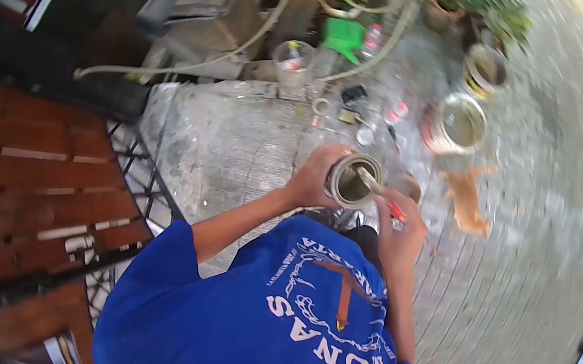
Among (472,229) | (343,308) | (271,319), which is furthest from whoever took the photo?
(472,229)

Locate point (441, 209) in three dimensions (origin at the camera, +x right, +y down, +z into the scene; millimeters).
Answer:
(1011, 189, 1414)

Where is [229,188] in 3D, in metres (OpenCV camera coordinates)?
(-0.405, 0.040, 1.545)

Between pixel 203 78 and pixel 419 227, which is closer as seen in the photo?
pixel 419 227

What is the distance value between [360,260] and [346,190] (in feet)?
0.567

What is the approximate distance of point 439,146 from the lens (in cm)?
118.8

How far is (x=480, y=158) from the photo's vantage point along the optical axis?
4.497 feet

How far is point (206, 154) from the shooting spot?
1551 millimetres

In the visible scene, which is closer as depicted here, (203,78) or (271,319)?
(271,319)

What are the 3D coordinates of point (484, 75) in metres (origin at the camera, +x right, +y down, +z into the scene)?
(1.186, -0.678, 1.046)

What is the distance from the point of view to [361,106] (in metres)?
1.487

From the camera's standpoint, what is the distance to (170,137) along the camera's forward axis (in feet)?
4.932

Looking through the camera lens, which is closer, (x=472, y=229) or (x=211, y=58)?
(x=472, y=229)

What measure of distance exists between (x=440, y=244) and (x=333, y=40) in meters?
1.564

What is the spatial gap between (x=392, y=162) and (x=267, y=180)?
2.659 ft

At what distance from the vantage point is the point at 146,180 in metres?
1.388

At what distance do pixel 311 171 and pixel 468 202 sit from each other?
3.860ft

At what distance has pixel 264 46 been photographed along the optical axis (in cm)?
159.5

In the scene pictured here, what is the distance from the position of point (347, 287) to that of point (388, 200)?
0.144 metres

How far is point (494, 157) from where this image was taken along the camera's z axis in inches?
52.92

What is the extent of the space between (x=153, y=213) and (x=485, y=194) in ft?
7.078

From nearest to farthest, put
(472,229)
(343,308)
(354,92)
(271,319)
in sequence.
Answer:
1. (271,319)
2. (343,308)
3. (472,229)
4. (354,92)

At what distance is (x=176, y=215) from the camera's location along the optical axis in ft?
4.338
